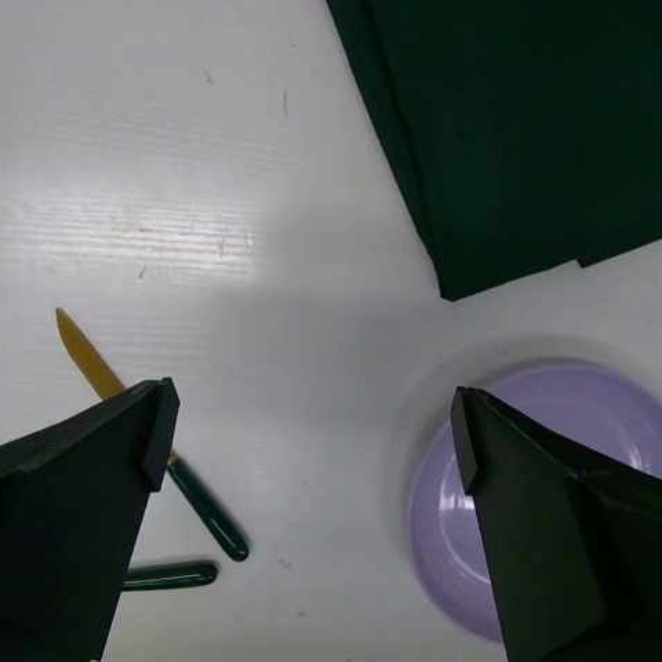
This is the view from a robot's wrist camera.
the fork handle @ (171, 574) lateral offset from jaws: Left: 9.9 centimeters
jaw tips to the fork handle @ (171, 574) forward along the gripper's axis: 2.0 centimeters
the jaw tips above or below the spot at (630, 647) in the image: Above
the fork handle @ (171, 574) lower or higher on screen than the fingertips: Lower
